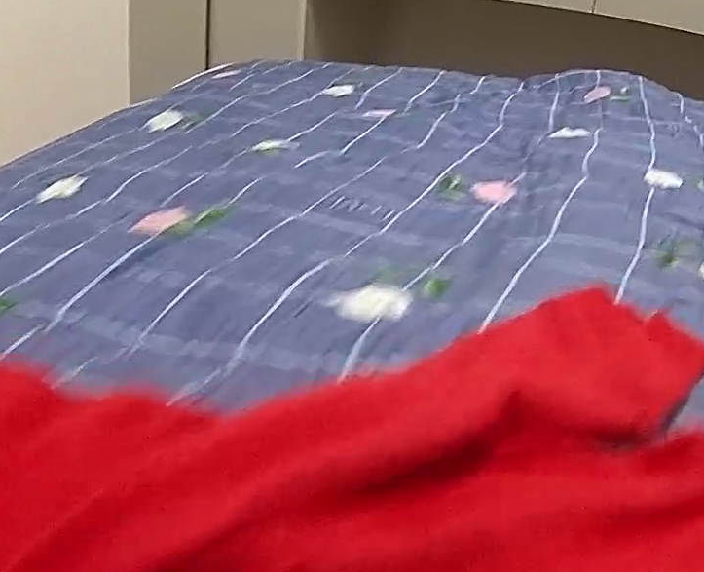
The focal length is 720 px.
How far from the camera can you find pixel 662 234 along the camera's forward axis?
1.762 ft

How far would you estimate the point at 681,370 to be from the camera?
1.134ft

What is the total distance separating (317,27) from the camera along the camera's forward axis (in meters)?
1.771

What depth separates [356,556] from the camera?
0.756 feet

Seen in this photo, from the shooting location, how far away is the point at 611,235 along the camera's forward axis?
1.727ft

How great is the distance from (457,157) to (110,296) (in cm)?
41.3

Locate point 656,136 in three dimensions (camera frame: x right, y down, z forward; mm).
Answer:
(359, -191, 820)

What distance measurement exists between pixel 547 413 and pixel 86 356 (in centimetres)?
25.7

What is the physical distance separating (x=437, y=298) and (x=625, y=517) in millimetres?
221

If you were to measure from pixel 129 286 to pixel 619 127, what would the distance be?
0.644 m

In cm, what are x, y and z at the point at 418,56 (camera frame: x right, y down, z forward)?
(15.8, -61.9, 189.0)

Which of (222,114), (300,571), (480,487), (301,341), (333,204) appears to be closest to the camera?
(300,571)

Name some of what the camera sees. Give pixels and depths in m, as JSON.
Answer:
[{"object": "pants", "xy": [381, 505], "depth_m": 0.254}]

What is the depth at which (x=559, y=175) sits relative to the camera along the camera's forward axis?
681mm

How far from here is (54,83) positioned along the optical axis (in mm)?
1669

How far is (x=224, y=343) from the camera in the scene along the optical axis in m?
0.408

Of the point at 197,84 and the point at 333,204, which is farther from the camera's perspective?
the point at 197,84
